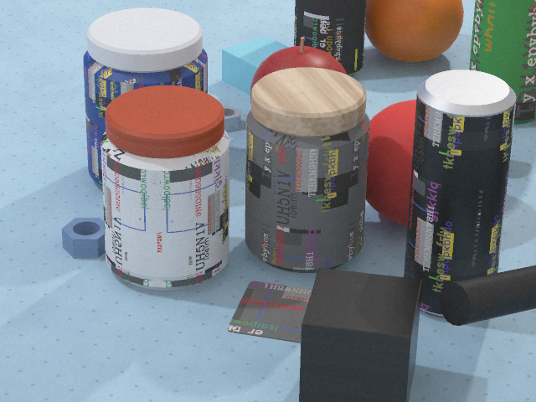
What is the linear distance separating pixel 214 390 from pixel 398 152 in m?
0.200

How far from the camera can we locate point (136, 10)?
97.7 centimetres

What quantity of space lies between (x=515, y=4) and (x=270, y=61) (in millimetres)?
170

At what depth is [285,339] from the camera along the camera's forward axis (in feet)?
2.742

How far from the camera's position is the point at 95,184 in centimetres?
98.9

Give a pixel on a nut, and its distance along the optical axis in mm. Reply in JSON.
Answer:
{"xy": [85, 238], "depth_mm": 902}

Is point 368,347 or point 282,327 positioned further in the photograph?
point 282,327

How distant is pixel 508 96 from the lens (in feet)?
2.638

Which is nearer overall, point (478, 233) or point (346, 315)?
point (346, 315)

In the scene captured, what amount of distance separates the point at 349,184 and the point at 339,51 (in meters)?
0.269

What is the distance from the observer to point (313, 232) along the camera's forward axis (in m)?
0.878

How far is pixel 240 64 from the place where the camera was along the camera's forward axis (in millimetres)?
1109

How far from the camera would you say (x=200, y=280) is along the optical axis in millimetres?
876

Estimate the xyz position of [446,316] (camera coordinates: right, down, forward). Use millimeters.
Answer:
(89, 58, 758)

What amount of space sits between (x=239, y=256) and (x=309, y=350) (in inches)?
6.41

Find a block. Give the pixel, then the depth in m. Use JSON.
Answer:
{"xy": [359, 337], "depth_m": 0.751}

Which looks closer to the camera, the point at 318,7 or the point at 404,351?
the point at 404,351

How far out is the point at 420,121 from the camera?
0.811 meters

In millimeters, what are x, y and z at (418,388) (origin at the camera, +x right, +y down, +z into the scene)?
(79, 99, 800)
